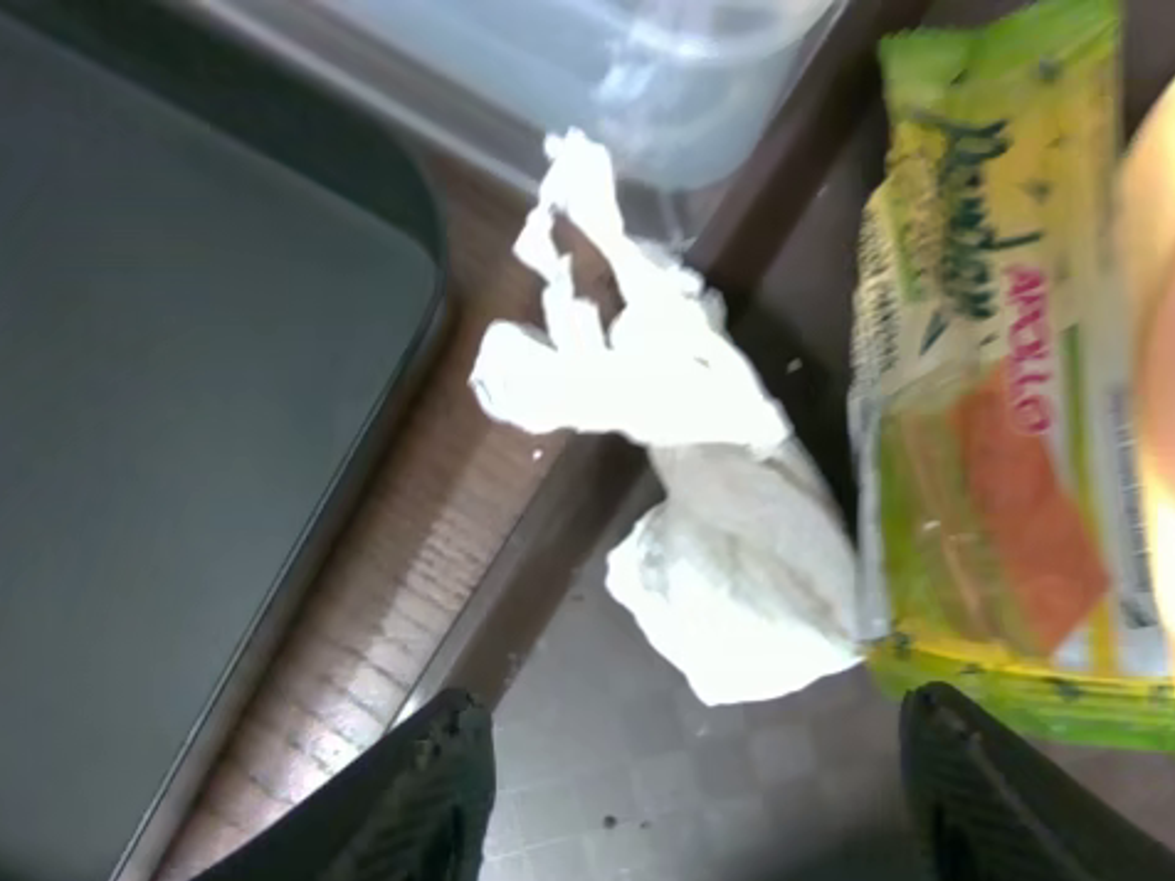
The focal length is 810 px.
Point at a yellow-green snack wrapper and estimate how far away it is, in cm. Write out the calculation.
Location: (993, 322)
Edges: (850, 399), (1128, 373)
Size in pixels = √((1128 − 850)² + (399 − 373)²) = 279 px
Real size ≈ 4.7 cm
Distance from the camera = focal length × real size / size in pixels = 810 × 4.7 / 279 = 13.6 cm
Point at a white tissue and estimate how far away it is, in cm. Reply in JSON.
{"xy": [729, 568], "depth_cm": 13.9}
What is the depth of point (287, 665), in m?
0.159
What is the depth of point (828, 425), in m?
0.165
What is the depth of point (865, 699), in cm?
16.5
